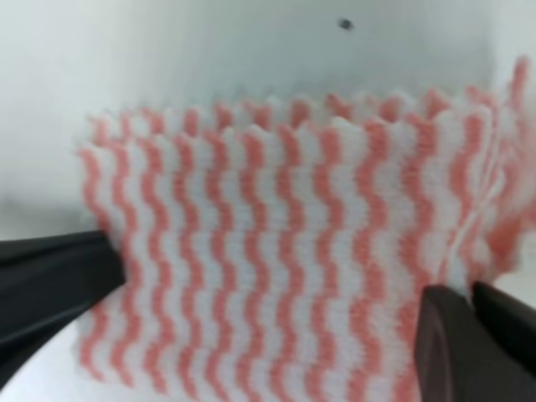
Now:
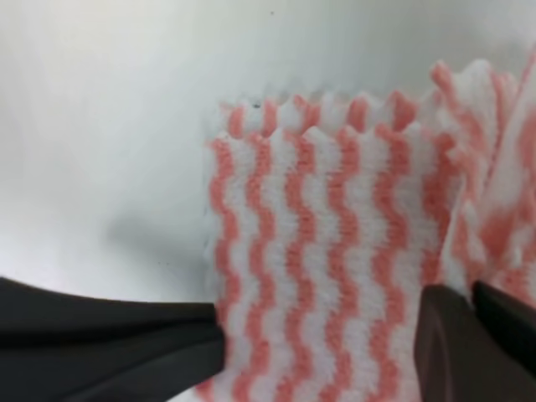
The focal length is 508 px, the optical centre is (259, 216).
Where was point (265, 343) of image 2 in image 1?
[137, 320]
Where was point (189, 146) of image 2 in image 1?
[70, 164]
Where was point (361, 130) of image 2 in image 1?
[195, 136]
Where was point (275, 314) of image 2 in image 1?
[145, 295]
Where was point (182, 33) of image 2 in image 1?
[55, 68]
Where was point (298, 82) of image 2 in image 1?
[147, 101]
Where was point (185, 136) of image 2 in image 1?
[66, 155]
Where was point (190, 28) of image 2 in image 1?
[60, 64]
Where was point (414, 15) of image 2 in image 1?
[225, 40]
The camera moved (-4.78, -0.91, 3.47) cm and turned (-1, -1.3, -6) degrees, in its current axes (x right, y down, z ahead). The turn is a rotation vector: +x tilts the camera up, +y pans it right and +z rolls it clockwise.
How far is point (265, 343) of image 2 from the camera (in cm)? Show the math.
In image 1: (137, 320)
Lens distortion: small
Without the rotation = (137, 320) rotated by (1, 1.3, 6) degrees = (140, 298)
Disparity in x = 140 - 265 = -125 px
Pixels from centre = 140 - 259 = -119 px
Depth = (focal length * move right - pixels from centre * move ahead) / disparity = (508 * (-4.78) - (-119) * 3.47) / (-125) = (-2428.24 - (-412.93)) / (-125) = -2015.31 / (-125) = 16.1 cm
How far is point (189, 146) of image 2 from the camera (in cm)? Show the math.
In image 1: (70, 164)
Lens distortion: small
Without the rotation = (70, 164) rotated by (1, 1.3, 6) degrees = (89, 137)
Disparity in x = 89 - 189 = -100 px
Pixels from centre = 89 - 259 = -170 px
Depth = (focal length * move right - pixels from centre * move ahead) / disparity = (508 * (-4.78) - (-170) * 3.47) / (-100) = (-2428.24 - (-589.9)) / (-100) = -1838.34 / (-100) = 18.4 cm
